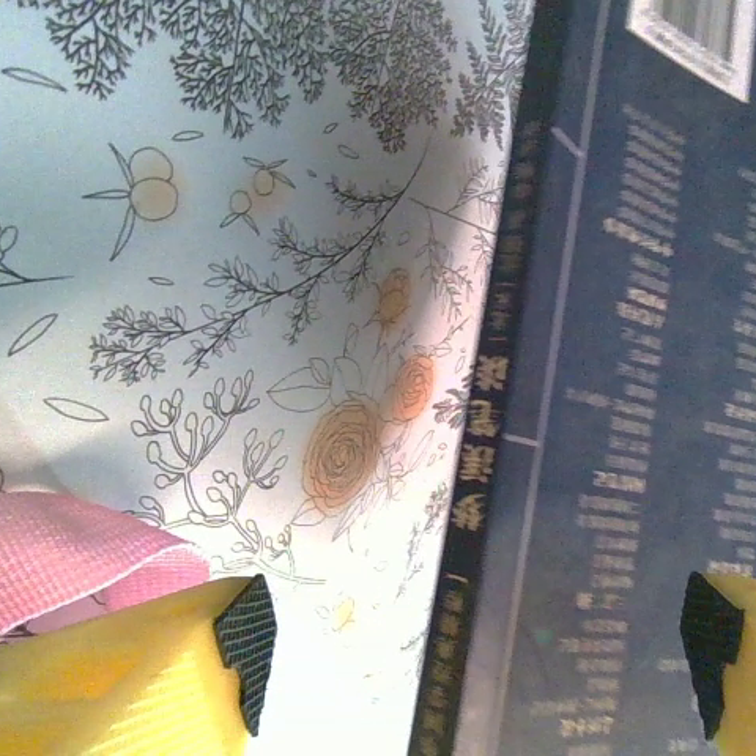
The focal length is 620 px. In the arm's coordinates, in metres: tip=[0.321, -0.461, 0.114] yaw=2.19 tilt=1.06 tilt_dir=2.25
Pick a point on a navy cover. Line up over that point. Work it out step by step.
Navy cover: at (714, 394)
Where the gripper would land: (116, 460)
Offset right in the picture ~ 0.052 m
Offset up in the picture ~ 0.019 m
Picture right, in the arm's axes = (cos(yaw), sin(yaw)) = (cos(2.19), sin(2.19)) = (-0.580, 0.814)
Picture up, in the arm's axes = (-sin(yaw), cos(yaw)) = (-0.814, -0.580)
Move = offset right * picture right + offset up * picture up = 0.052 * (-0.580, 0.814) + 0.019 * (-0.814, -0.580) = (-0.046, 0.031) m
New position = tip + move = (0.321, -0.461) + (-0.046, 0.031) = (0.275, -0.430) m
Distance to move = sqrt((-0.046)**2 + 0.031**2) = 0.055 m
Lined up before the move (within 0.02 m)? 0.055 >= 0.02, so no
